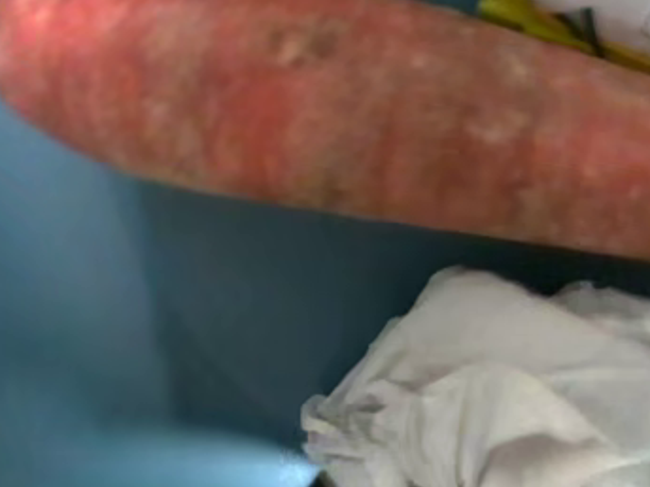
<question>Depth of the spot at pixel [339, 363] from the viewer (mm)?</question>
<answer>98</answer>
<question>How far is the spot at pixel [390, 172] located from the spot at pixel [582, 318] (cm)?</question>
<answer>3.9</answer>
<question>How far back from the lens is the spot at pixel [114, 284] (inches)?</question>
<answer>3.8</answer>
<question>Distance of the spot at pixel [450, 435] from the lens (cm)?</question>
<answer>7.6</answer>
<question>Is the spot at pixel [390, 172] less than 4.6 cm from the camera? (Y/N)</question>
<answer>N.</answer>
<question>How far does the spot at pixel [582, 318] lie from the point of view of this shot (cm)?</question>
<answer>8.0</answer>
